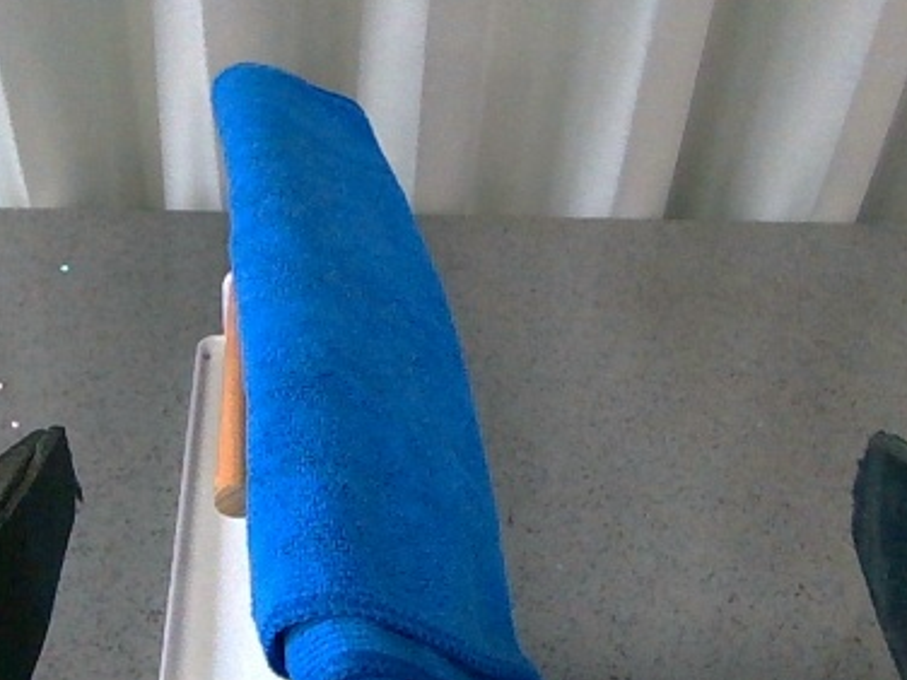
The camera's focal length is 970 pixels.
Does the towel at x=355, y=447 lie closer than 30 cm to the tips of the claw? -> yes
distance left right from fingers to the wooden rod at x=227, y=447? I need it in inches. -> 2.2 in left
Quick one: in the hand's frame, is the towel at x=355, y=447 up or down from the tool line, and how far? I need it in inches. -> 5.2 in down
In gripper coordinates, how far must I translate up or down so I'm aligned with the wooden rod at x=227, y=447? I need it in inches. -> 5.7 in down
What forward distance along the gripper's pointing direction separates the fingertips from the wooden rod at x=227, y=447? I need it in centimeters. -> approx. 17.3 cm
